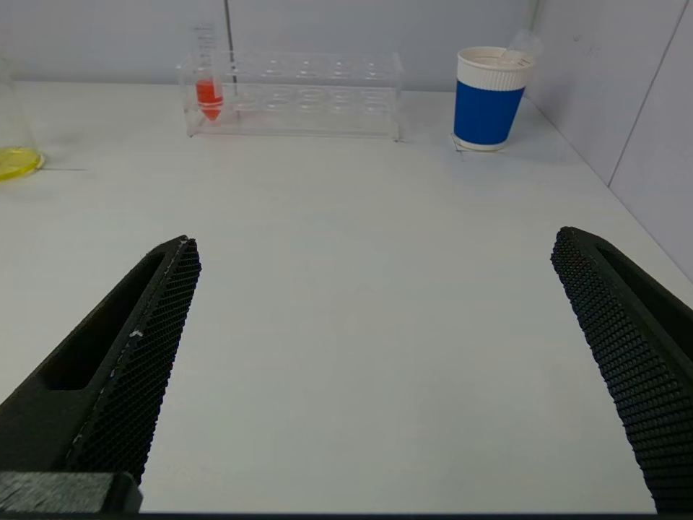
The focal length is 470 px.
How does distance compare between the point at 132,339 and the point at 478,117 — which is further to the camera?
the point at 478,117

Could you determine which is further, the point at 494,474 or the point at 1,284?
the point at 1,284

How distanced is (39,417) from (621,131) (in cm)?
50.0

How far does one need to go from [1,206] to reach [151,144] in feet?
0.513

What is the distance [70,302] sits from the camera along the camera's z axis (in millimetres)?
308

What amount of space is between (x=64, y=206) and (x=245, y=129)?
0.210 meters

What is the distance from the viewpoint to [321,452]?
0.230 meters

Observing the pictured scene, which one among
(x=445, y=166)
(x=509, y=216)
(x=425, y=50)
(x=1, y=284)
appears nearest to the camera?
(x=1, y=284)

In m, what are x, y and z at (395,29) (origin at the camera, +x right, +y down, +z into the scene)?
(0.066, -0.310, 0.636)

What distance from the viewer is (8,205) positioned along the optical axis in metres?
0.400

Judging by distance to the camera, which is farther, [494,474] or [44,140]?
[44,140]

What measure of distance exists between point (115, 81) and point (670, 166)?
2.258ft

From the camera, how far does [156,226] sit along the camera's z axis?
0.381 m

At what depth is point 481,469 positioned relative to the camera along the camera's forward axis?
0.741 ft

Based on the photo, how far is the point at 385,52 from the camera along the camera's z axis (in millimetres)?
654

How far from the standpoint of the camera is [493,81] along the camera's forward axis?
0.460 meters

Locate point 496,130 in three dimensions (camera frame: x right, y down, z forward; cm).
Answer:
(15.7, -13.6, 49.6)

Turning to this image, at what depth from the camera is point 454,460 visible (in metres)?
0.229

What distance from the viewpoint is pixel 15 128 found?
0.427m

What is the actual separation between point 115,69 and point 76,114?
0.440ft

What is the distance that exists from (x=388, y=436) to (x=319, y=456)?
1.43 inches

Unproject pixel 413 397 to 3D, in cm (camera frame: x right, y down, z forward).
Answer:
(3.7, 7.6, 25.8)

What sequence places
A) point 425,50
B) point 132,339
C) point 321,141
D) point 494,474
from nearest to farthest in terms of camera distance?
point 132,339 < point 494,474 < point 321,141 < point 425,50
